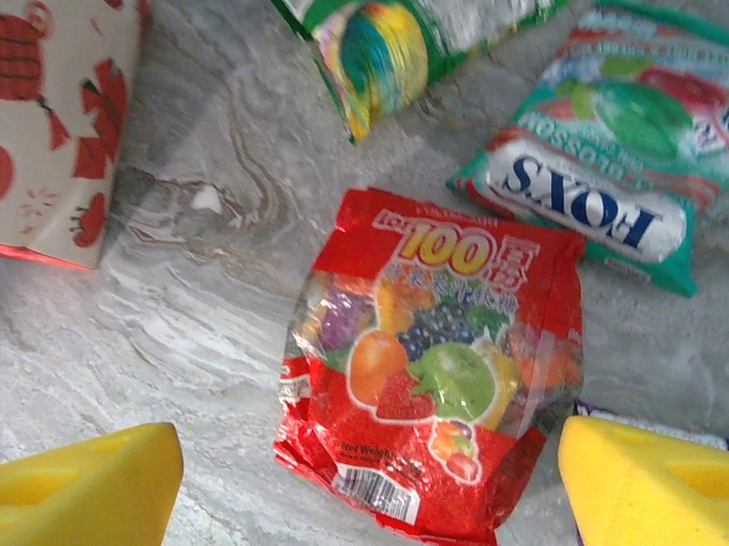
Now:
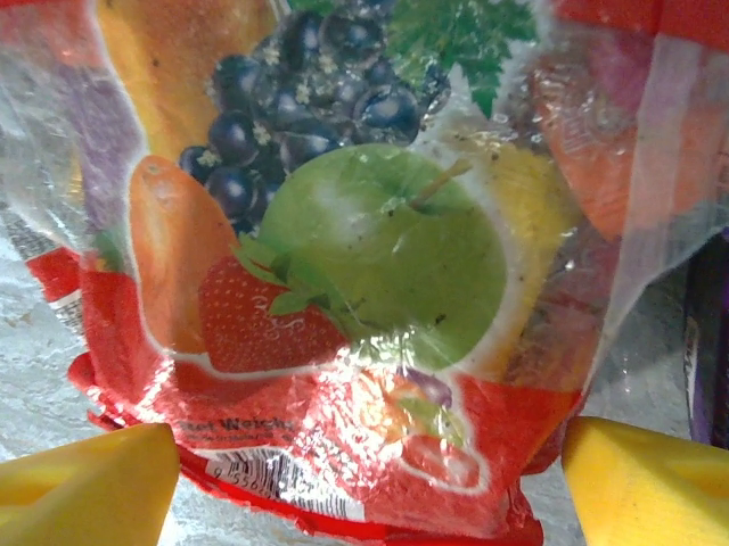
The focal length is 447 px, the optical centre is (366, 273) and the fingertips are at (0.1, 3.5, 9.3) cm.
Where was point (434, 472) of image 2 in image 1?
[458, 473]
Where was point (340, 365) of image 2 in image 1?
[429, 420]
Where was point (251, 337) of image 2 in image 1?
[398, 402]
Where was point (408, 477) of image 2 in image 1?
[446, 477]
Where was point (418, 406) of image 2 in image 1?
[458, 438]
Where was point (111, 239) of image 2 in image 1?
[340, 355]
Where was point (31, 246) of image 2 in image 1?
[293, 352]
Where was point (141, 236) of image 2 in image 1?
[360, 356]
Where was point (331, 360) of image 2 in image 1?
[425, 418]
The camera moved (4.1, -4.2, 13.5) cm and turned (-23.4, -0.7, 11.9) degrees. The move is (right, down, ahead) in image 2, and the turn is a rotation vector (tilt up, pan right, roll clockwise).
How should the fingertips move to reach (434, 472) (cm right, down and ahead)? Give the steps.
Match in image 1: (458, 473)
Lens distortion: small
With the camera's turn undone = (458, 473) rotated by (23.4, 0.7, -11.9) degrees = (474, 259)
Shift in y = 259 − 472 = -213 px
Pixels from centre = 259 − 273 = -14 px
Depth = (focal length × move down − pixels from centre × move ahead) / shift = (447 × (-4.2) − (-14) × 13.5) / (-213) = (-1877.4 − (-189)) / (-213) = -1688.4 / (-213) = 7.9 cm
Right of the camera = (x − centre x) × depth / focal length = (434 − 366) × 7.9 / 447 = 1.2 cm
Down from the camera = (y − centre y) × depth / focal length = (472 − 273) × 7.9 / 447 = 3.5 cm
From the fingertips = (right, down, depth) − fingertips = (1.2, 3.5, 7.9) − (0.1, 3.5, 9.3) = (1.1, 0.0, -1.4) cm
Would closing now pinch that exact spot? yes
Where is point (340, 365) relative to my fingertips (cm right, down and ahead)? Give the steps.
Match in image 1: (429, 420)
Lens distortion: small
With the camera's turn undone = (429, 420) rotated by (23.4, 0.7, -11.9) degrees = (441, 218)
Shift in y = 218 − 365 = -147 px
Pixels from centre = 218 − 273 = -55 px
Depth = (focal length × move down − pixels from centre × move ahead) / shift = (447 × (-4.2) − (-55) × 13.5) / (-147) = (-1877.4 − (-742.5)) / (-147) = -1134.9 / (-147) = 7.7 cm
Right of the camera = (x − centre x) × depth / focal length = (340 − 366) × 7.7 / 447 = -0.4 cm
Down from the camera = (y − centre y) × depth / focal length = (365 − 273) × 7.7 / 447 = 1.6 cm
From the fingertips = (right, down, depth) − fingertips = (-0.4, 1.6, 7.7) − (0.1, 3.5, 9.3) = (-0.5, -1.9, -1.6) cm
Would closing now pinch that exact spot? no
